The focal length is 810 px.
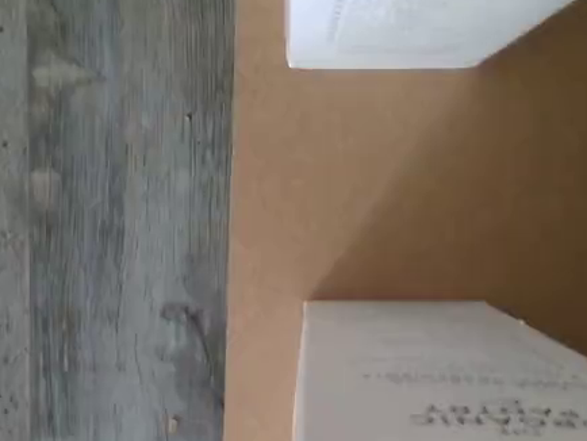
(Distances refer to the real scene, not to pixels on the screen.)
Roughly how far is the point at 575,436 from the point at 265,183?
0.603ft

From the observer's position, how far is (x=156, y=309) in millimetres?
360

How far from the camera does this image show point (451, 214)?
286mm

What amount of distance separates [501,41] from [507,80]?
62 mm

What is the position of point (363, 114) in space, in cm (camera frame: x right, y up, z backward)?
(2.4, 3.7, -28.6)

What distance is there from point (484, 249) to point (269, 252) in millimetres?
76

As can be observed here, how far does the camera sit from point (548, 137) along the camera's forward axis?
284 mm

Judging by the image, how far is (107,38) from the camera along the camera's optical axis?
0.355 metres

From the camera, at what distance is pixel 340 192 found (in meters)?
0.288

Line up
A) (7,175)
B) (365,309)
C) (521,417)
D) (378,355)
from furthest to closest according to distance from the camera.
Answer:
(7,175), (365,309), (378,355), (521,417)

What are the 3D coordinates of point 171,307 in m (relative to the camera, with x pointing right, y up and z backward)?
(-0.054, -0.039, -0.360)

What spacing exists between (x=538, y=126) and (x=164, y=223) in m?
0.164

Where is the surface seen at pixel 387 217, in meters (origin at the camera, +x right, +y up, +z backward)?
(0.033, 0.001, -0.287)

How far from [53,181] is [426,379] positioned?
0.246 meters

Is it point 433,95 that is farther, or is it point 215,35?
point 215,35

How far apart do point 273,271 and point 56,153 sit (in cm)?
12.6

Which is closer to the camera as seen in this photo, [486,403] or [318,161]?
[486,403]

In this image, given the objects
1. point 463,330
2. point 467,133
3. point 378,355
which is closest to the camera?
point 378,355

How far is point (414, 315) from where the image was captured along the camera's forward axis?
24.7 centimetres

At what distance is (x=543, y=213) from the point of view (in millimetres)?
285

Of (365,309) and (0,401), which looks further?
(0,401)

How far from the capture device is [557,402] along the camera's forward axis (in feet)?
0.445

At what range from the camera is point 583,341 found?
286 millimetres
